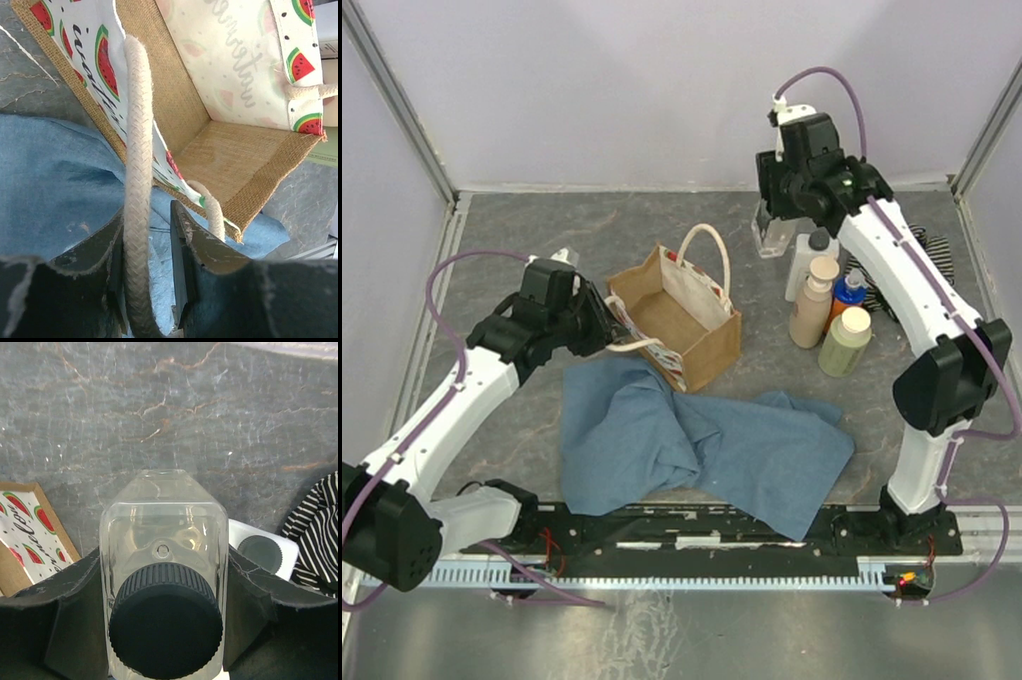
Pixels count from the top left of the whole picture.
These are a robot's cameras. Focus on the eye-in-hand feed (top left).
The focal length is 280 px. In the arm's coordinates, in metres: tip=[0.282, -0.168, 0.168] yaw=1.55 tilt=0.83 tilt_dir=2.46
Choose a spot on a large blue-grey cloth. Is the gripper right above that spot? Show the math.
Large blue-grey cloth: pixel (11, 184)
Spot straight below the gripper: (68, 157)
Offset right in the picture ≈ -0.052 m
Offset up in the picture ≈ -0.019 m
Picture right, in the arm's axes = (cos(yaw), sin(yaw)) = (cos(1.55), sin(1.55)) = (0.021, 1.000)
Picture up, in the arm's axes = (-sin(yaw), cos(yaw)) = (-1.000, 0.021)
Move = offset right × picture right + offset up × picture up = -0.052 × (0.021, 1.000) + (-0.019) × (-1.000, 0.021) = (0.018, -0.052) m
Target = tip + move = (0.282, -0.168) + (0.018, -0.052) = (0.300, -0.220) m
Distance to move = √(0.018² + (-0.052)²) = 0.055 m
Lined up (within 0.02 m)? 0.055 ≥ 0.02, so no
